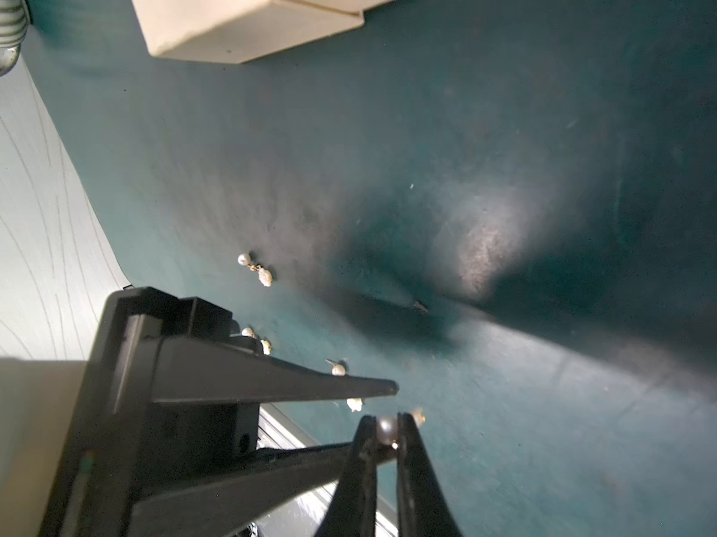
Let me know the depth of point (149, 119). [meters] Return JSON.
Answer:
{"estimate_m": 0.24}
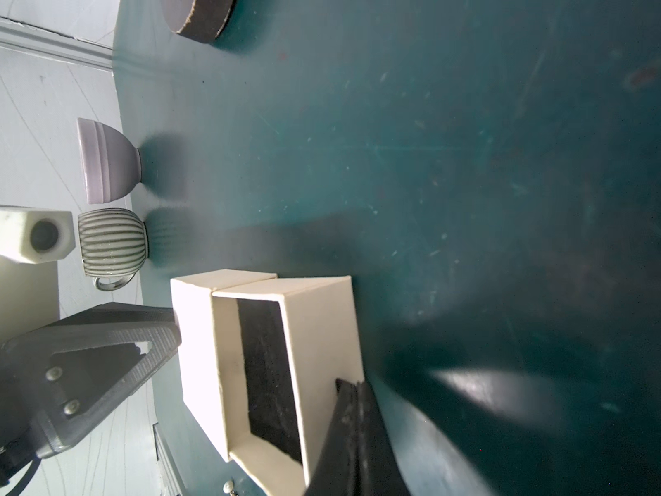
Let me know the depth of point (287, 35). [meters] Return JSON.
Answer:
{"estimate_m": 0.13}
